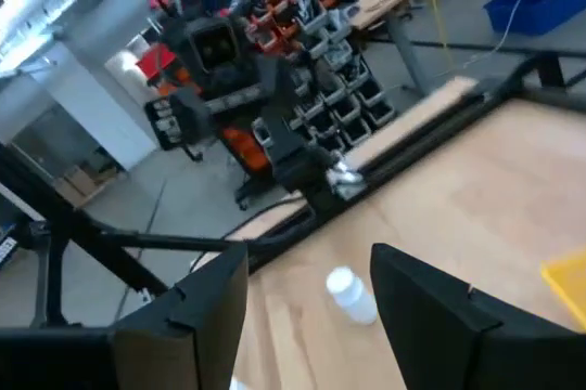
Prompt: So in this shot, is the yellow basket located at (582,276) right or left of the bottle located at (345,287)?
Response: right

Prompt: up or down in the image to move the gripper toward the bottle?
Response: down

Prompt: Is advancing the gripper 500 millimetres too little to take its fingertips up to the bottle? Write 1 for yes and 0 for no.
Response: 0

